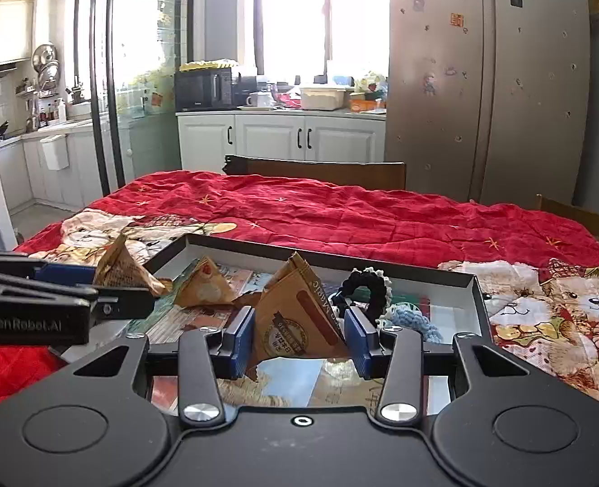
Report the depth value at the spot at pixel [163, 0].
1.729 m
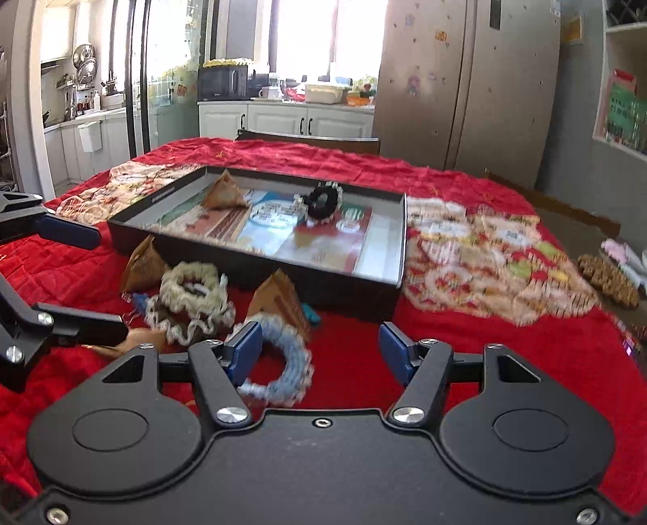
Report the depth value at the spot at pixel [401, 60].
1.189 m
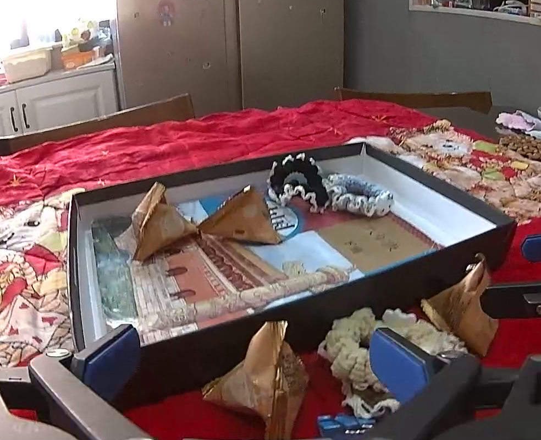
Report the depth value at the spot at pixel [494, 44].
1.019 m
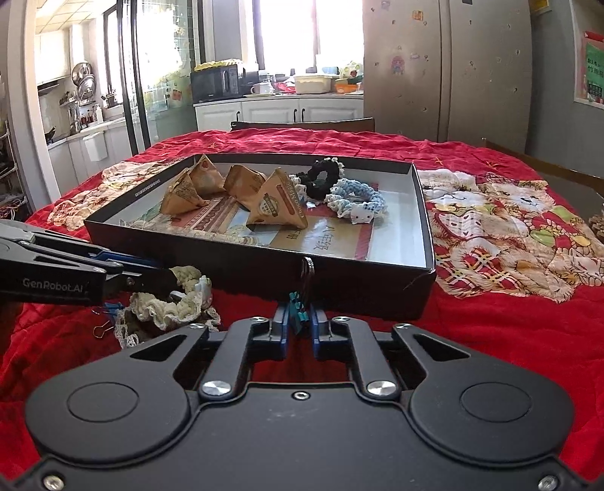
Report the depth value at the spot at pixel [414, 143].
0.543 m
